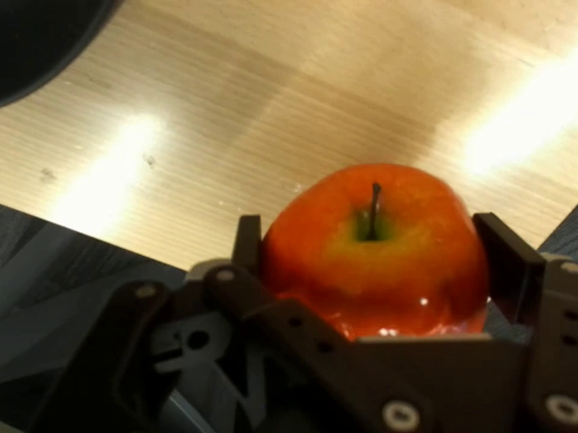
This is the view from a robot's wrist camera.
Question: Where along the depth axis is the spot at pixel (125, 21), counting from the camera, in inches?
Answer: 7.1in

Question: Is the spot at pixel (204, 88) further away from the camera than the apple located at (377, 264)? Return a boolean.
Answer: true

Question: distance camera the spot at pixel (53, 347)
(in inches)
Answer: 46.0in

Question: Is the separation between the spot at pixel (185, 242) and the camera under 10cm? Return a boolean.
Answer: false

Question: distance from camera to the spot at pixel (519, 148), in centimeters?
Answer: 18.7cm

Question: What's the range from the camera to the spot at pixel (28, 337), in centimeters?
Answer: 131.3cm

